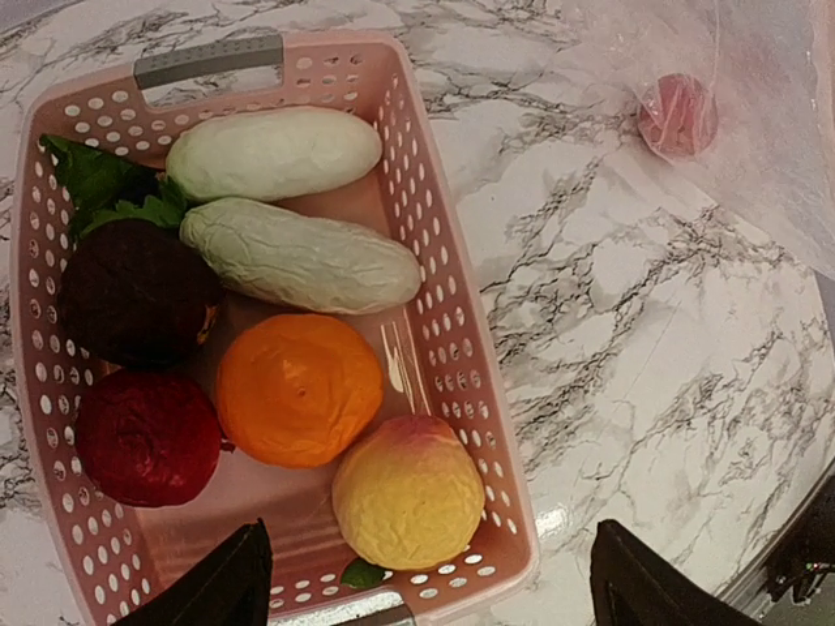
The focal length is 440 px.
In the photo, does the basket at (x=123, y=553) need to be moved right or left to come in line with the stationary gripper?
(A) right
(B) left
A
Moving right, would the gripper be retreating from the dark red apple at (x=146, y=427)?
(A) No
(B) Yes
B
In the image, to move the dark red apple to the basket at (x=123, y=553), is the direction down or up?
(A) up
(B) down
B
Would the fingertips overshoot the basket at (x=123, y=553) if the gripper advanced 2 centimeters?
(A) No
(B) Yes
A
